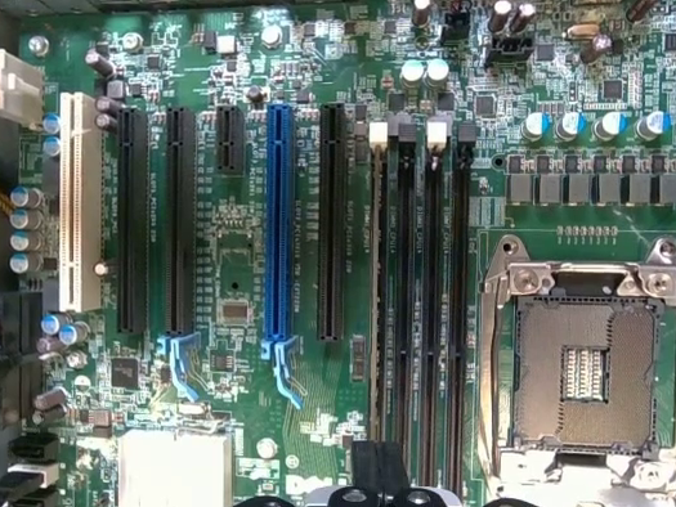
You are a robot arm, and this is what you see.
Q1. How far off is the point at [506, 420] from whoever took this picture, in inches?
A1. The point at [506, 420] sits about 7.6 inches away.

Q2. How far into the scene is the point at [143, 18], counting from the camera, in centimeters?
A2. It's about 21.0 centimeters away.

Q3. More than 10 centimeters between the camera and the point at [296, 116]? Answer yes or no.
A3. yes

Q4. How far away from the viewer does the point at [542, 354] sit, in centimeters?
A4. Approximately 19.1 centimeters.

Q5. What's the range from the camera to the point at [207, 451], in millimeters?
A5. Maybe 201 millimeters.

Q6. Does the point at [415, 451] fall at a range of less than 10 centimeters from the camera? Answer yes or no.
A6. no

